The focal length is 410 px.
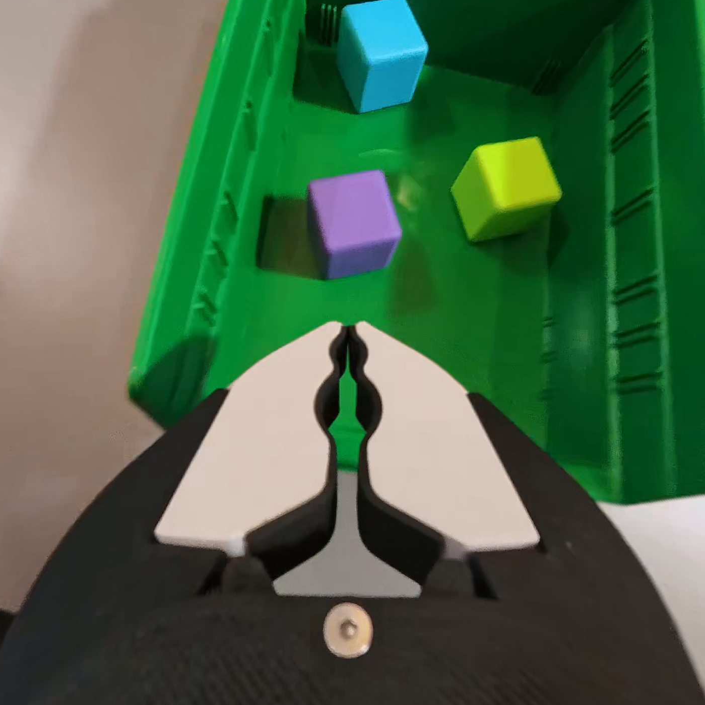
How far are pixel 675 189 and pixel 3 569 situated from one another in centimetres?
36.5

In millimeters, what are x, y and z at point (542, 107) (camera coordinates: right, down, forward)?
(137, -178, 294)

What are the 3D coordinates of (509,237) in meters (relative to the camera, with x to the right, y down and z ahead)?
(0.103, -0.076, 0.267)

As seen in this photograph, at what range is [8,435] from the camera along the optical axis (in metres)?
0.207

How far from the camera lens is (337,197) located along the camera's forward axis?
210mm

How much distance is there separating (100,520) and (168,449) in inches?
0.67

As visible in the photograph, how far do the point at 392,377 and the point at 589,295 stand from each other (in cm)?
17.7

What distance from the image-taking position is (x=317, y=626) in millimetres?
51

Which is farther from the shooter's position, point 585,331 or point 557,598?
point 585,331

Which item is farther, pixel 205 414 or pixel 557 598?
pixel 205 414

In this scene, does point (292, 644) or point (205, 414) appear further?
point (205, 414)

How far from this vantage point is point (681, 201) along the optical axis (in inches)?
7.27

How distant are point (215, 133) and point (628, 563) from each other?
0.176m

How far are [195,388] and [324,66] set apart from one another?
0.242 meters

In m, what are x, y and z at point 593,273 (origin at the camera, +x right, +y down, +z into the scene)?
(0.133, -0.044, 0.226)

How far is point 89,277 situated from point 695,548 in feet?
1.266

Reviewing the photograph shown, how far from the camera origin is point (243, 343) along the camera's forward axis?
229mm

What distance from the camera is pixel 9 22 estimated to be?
0.255 metres

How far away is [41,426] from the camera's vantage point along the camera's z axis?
21.0cm

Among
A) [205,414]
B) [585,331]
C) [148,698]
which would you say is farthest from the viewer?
[585,331]

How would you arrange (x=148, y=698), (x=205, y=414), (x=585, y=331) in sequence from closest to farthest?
(x=148, y=698) < (x=205, y=414) < (x=585, y=331)

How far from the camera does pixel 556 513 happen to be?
2.77 inches

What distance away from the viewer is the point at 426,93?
28.3 cm
